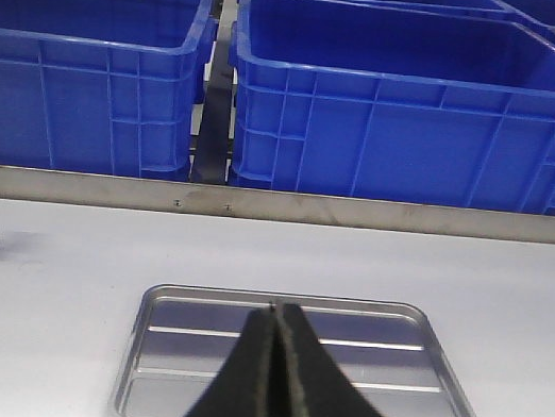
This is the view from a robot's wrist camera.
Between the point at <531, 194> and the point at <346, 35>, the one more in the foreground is the point at <531, 194>.
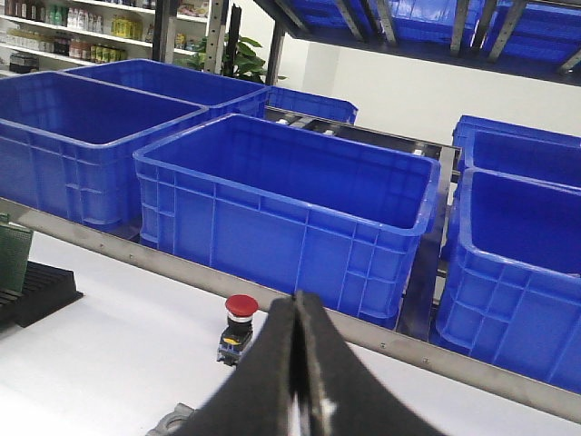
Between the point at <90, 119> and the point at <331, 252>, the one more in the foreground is the point at <331, 252>.
